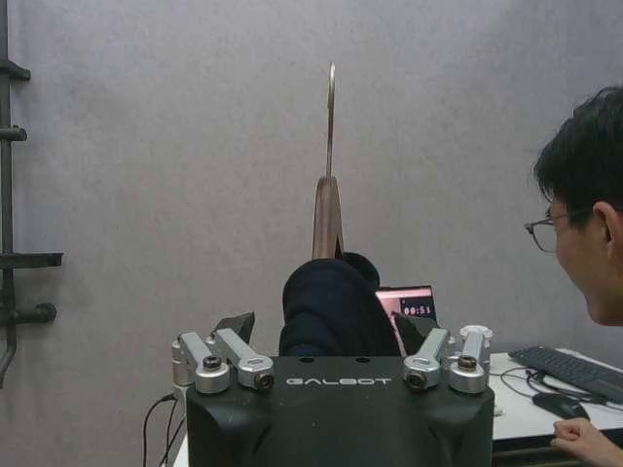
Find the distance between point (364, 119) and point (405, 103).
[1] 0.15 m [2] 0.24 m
1
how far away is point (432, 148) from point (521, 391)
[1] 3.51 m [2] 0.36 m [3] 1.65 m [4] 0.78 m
4
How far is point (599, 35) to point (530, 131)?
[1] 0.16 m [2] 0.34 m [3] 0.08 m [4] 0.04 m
2
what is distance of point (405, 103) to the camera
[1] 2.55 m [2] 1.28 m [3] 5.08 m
2
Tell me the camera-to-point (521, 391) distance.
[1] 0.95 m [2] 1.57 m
1
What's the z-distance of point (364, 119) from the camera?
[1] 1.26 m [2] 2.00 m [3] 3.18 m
1
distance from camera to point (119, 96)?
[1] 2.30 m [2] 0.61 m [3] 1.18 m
3
